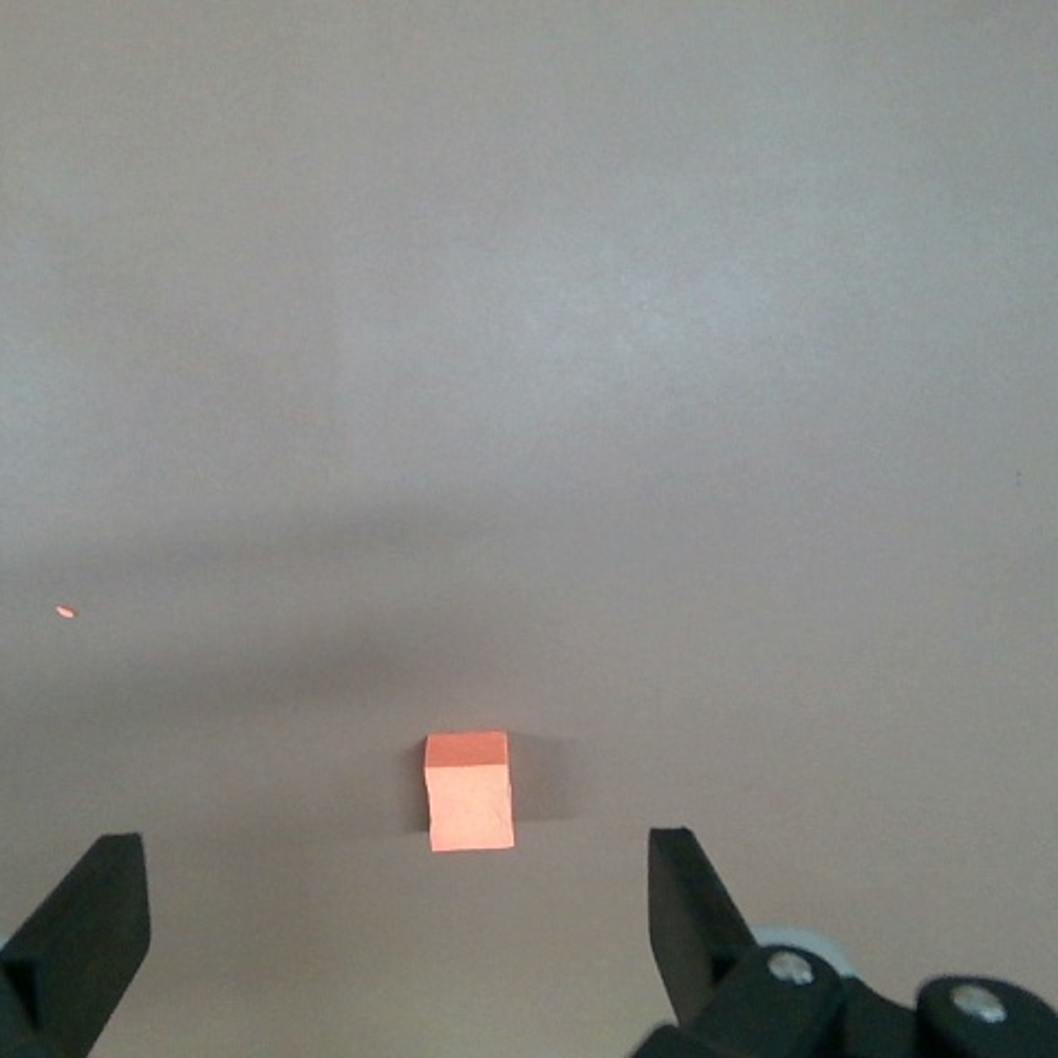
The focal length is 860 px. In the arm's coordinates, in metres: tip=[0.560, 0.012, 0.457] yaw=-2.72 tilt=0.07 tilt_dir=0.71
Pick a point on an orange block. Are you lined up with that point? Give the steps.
Orange block: at (468, 790)
Where the gripper would land: (476, 528)
Gap right in the picture ≈ -0.006 m
Gap up in the picture ≈ -0.175 m
Picture right, in the arm's axes = (cos(yaw), sin(yaw)) = (cos(-2.72), sin(-2.72)) = (-0.912, -0.409)
Picture up, in the arm's axes = (-sin(yaw), cos(yaw)) = (0.409, -0.912)
Move = gap right × picture right + gap up × picture up = -0.006 × (-0.912, -0.409) + (-0.175) × (0.409, -0.912) = (-0.066, 0.162) m
New position = tip + move = (0.560, 0.012) + (-0.066, 0.162) = (0.494, 0.174) m
Length of the move = √((-0.066)² + 0.162²) = 0.175 m
Lined up (within 0.02 m)? 0.175 ≥ 0.02, so no
